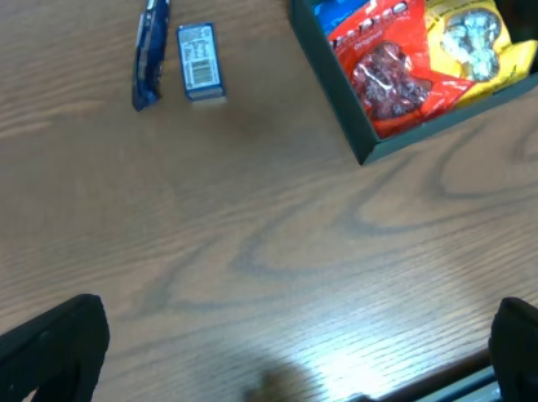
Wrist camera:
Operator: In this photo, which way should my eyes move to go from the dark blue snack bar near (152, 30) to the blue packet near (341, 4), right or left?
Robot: right
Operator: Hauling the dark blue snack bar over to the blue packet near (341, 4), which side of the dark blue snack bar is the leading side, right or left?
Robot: right
